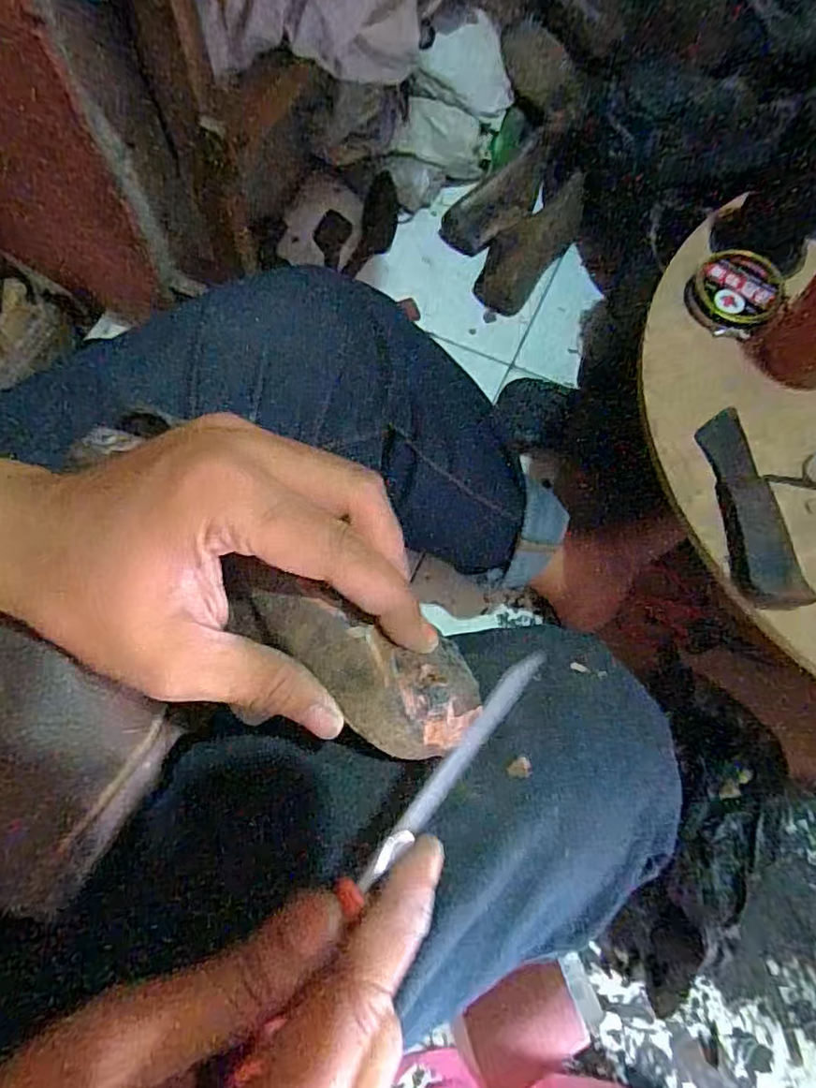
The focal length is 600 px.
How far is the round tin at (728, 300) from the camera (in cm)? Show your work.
Edges: (764, 258), (703, 327)
Physical size ≈ 7.5 cm
Size in pixels = √((764 - 703)² + (327 - 258)²) = 92 px
Distance from the camera = focal length × physical size / size in pixels = 600 × 7.5 / 92 = 48.9 cm
